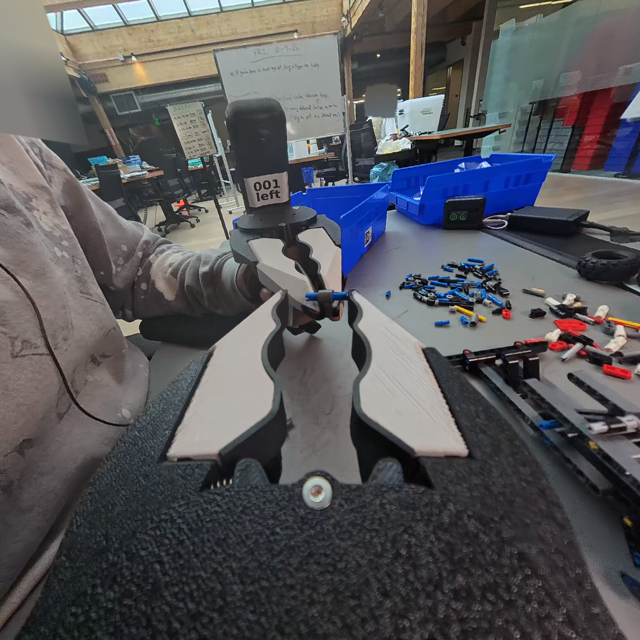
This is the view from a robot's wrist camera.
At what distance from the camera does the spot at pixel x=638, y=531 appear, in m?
About 0.13 m
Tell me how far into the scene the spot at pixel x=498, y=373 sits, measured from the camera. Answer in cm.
About 23 cm
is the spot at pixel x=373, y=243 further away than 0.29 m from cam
Yes
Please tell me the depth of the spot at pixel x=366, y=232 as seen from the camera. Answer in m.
About 0.50 m
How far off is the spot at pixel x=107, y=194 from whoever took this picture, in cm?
About 275 cm
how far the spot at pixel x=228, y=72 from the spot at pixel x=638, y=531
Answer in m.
About 2.72 m
